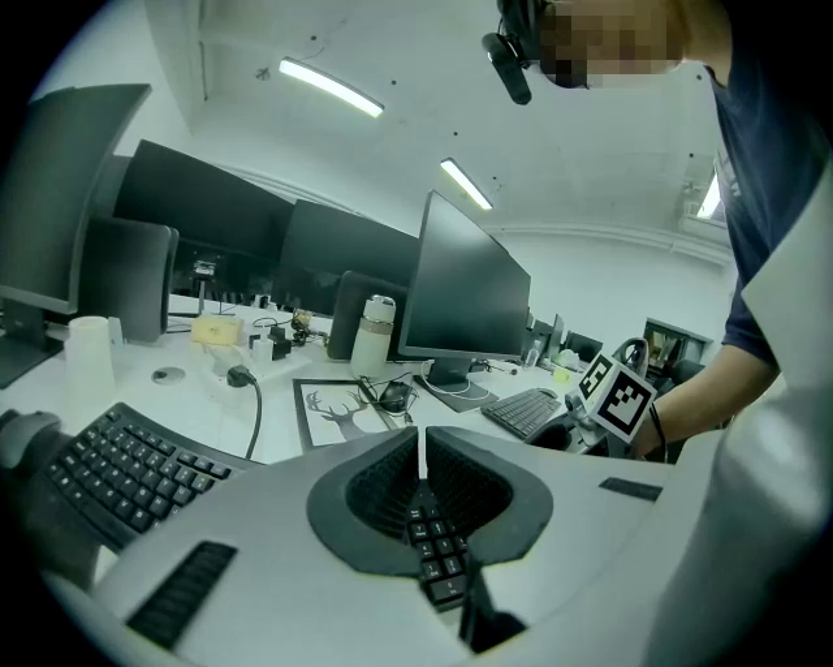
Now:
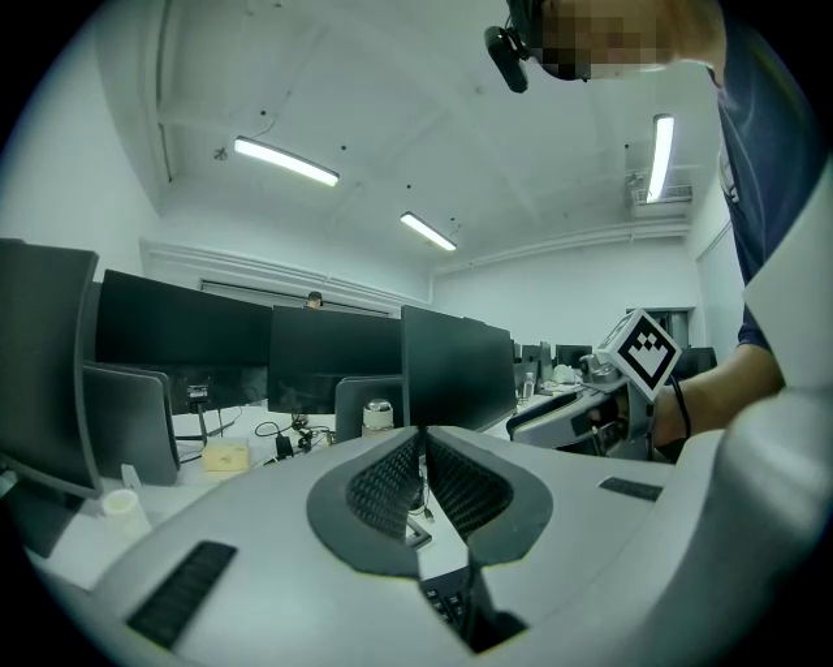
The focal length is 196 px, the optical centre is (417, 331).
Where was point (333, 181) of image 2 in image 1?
[377, 112]
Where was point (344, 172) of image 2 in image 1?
[389, 106]
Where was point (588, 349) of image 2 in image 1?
[598, 345]
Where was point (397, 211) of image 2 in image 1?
[438, 155]
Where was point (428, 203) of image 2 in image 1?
[472, 156]
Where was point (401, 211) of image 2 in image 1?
[442, 156]
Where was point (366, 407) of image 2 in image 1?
[369, 298]
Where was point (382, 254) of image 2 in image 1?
[413, 199]
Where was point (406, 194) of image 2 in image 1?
[451, 141]
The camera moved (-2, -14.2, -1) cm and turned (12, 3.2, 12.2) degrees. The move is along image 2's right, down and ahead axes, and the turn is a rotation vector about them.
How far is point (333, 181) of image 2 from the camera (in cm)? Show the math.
Same point in image 1: (377, 112)
Lens distortion: too large to triangulate
Depth ≈ 183.0 cm
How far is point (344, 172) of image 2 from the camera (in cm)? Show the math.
Same point in image 1: (389, 106)
Lens distortion: too large to triangulate
Depth ≈ 224.5 cm
